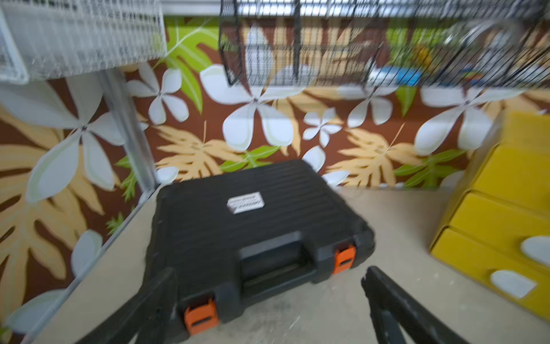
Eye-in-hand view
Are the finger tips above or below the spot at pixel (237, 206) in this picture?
In the picture, the finger tips are below the spot at pixel (237, 206).
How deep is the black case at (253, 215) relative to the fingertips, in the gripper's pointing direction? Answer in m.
About 0.216 m along the axis.
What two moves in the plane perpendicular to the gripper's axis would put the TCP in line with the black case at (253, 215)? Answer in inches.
You'd move 1.4 in left and 5.5 in down.
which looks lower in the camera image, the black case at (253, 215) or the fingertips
The fingertips are lower in the camera image.
